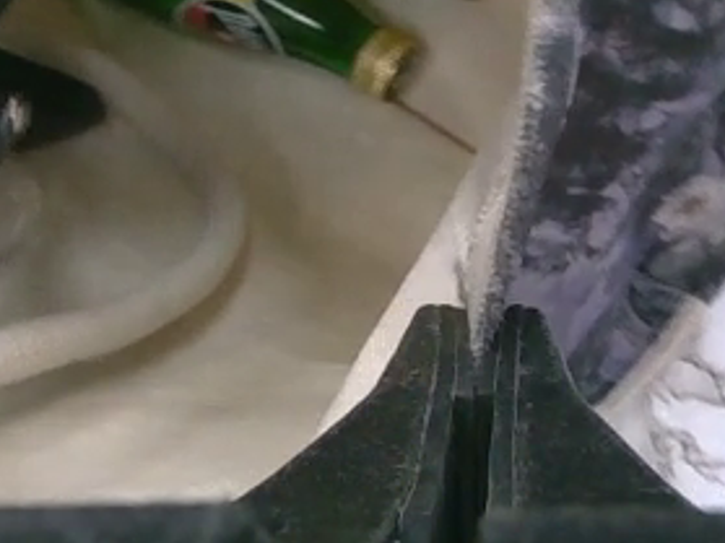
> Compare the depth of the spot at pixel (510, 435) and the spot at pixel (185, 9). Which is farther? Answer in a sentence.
The spot at pixel (185, 9) is deeper.
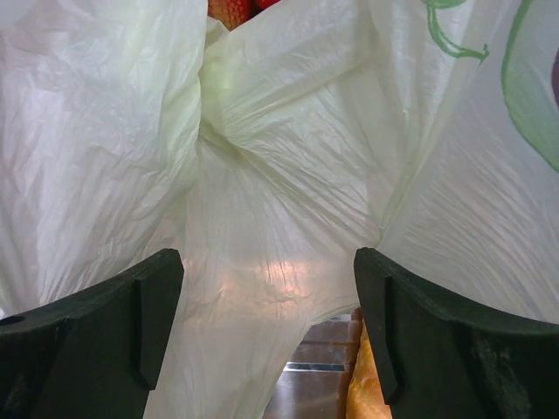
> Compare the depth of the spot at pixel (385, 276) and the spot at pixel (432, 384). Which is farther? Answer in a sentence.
The spot at pixel (385, 276) is deeper.
